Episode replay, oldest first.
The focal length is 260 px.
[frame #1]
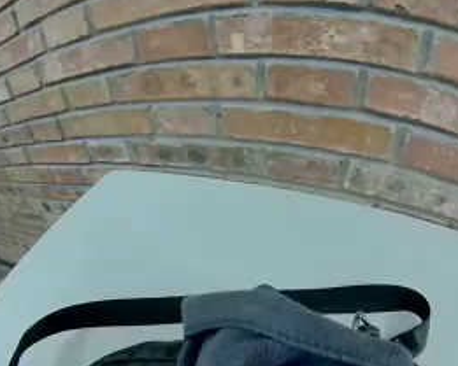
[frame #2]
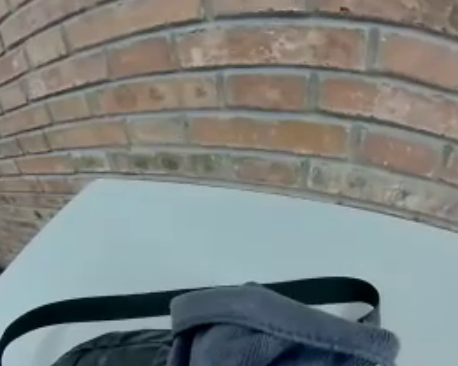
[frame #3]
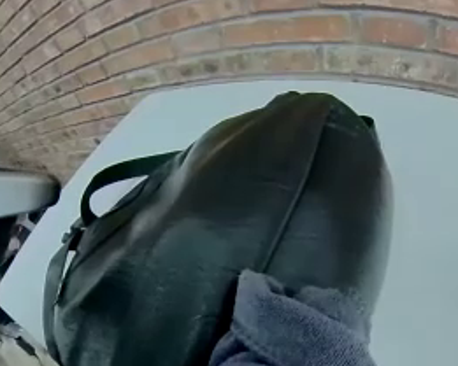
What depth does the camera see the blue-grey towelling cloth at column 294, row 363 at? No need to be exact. 83 mm from the camera.
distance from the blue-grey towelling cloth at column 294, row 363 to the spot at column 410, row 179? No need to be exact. Roughly 294 mm.
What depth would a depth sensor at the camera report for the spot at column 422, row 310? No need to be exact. Depth: 183 mm.
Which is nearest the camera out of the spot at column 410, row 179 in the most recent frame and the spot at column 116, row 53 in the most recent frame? The spot at column 410, row 179 in the most recent frame, it seems.
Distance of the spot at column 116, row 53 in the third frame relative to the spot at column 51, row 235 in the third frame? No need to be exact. That's roughly 483 mm.
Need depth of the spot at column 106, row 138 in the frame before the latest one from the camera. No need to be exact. 499 mm from the camera.
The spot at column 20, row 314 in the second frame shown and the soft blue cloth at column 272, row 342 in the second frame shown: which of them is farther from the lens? My answer is the spot at column 20, row 314 in the second frame shown.
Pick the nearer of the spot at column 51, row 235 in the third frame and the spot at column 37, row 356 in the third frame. The spot at column 51, row 235 in the third frame, I think.
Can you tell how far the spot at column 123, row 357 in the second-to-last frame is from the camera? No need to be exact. That's 157 mm.
